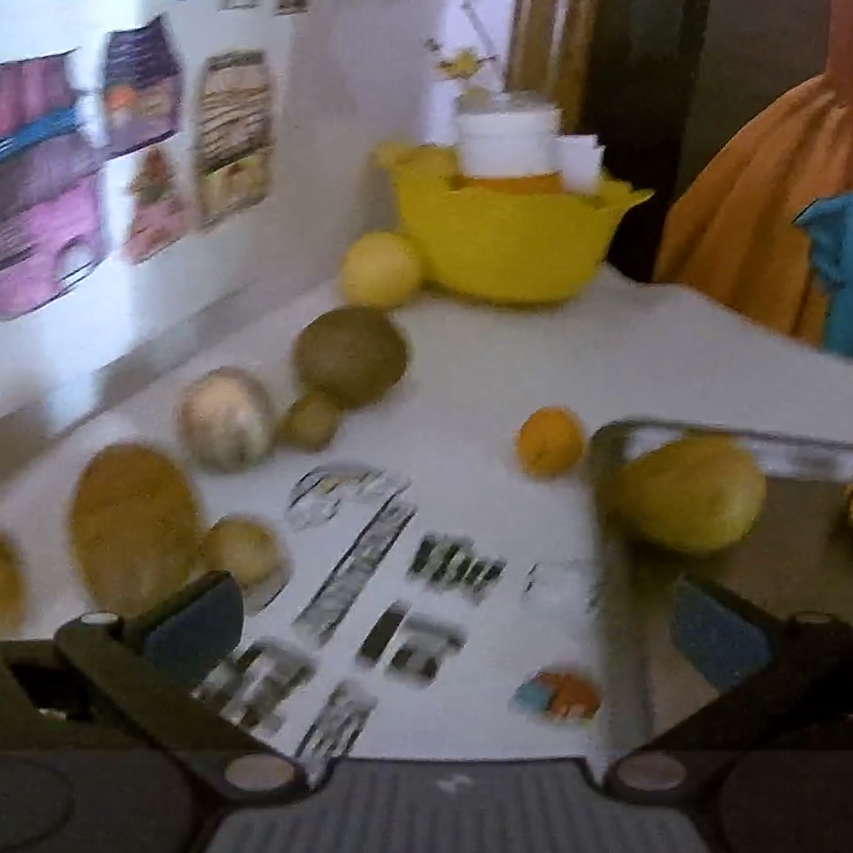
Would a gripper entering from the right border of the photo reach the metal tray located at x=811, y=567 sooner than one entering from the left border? yes
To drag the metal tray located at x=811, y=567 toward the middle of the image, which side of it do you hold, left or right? left
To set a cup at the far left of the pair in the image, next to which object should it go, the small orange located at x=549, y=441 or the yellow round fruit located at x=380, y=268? the yellow round fruit
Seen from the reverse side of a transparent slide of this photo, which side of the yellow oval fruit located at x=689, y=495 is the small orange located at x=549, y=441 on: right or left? right
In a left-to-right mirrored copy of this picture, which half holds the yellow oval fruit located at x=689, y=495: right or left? left
